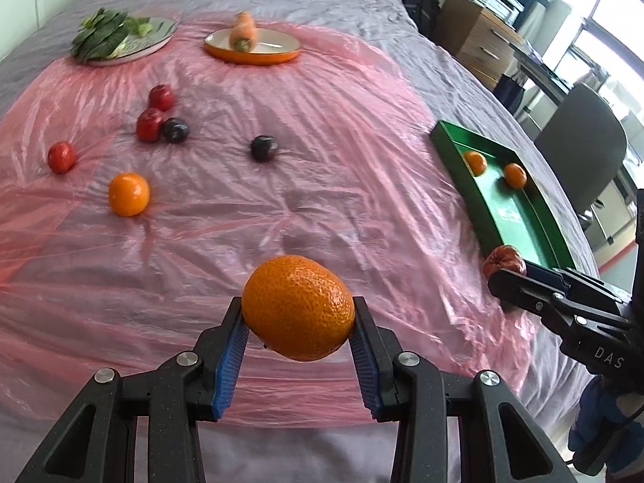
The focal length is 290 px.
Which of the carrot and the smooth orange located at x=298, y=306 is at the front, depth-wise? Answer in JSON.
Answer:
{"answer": "smooth orange"}
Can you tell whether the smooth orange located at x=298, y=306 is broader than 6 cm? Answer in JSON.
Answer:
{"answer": false}
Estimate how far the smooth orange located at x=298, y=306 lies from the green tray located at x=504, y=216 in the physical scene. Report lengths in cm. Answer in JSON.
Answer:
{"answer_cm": 39.7}
